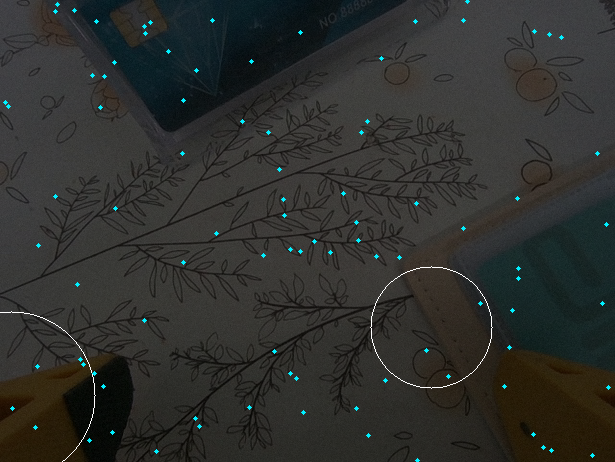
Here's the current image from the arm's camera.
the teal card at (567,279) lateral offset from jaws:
Right 0.066m.
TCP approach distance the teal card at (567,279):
0.014m.
